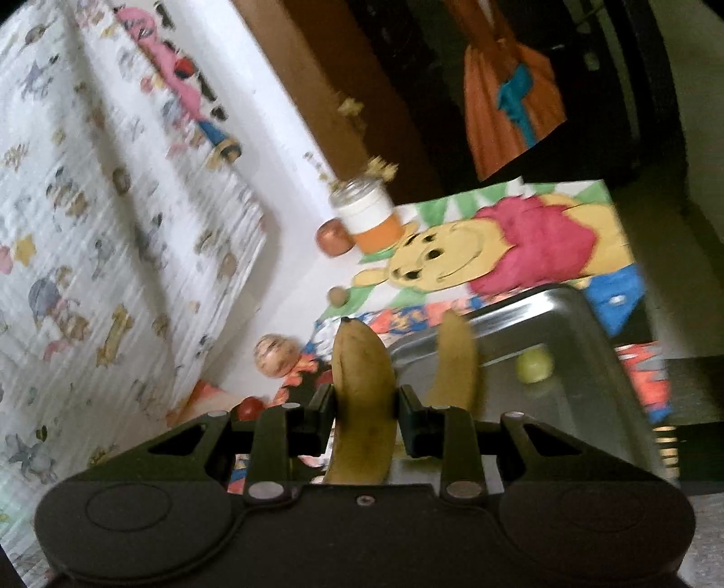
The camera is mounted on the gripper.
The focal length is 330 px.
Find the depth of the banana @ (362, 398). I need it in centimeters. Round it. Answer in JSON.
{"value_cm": 13}
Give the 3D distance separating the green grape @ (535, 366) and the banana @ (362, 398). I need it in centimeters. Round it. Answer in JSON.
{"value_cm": 16}
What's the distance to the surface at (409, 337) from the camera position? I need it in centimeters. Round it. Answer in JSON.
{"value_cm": 33}
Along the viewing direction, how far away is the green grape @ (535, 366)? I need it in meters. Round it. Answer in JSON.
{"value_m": 0.22}
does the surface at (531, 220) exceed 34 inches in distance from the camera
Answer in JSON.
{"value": false}
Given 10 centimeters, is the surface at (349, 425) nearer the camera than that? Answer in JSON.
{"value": false}
